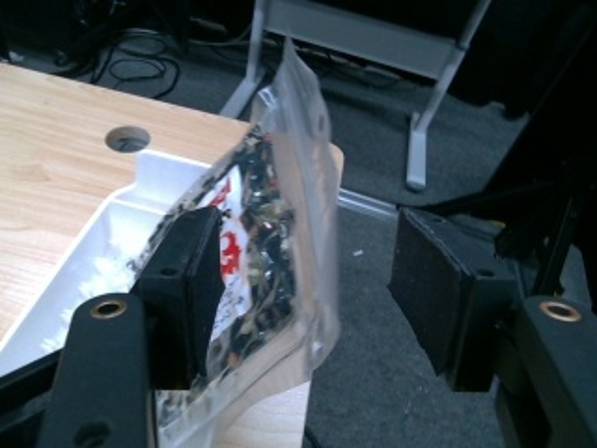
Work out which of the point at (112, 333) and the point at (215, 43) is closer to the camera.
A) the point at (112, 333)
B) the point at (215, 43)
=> A
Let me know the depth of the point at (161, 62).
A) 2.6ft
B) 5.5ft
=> B
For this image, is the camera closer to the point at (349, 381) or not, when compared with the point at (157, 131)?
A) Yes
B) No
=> B
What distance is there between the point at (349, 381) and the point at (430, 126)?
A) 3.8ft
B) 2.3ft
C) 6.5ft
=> A
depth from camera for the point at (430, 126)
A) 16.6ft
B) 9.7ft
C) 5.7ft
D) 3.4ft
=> C
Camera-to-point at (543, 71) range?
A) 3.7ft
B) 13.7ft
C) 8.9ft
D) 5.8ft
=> D
